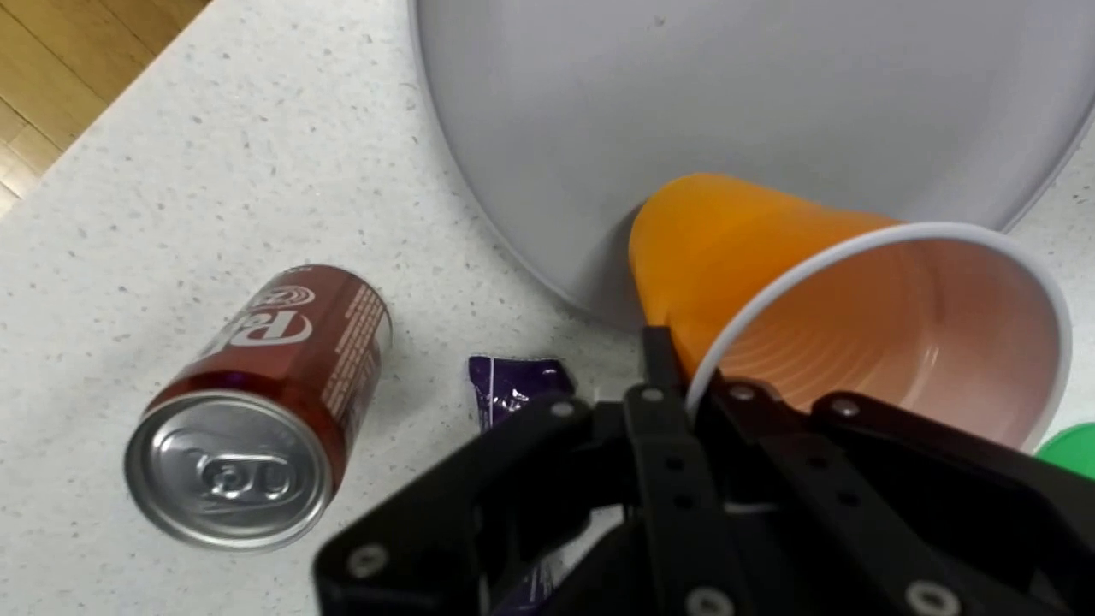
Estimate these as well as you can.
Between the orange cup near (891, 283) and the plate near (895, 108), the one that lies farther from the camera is the plate.
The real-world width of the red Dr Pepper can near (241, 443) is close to 2.0 inches.
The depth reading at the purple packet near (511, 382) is 10.6 inches.
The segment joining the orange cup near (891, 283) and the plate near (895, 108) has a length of 4.2 inches.
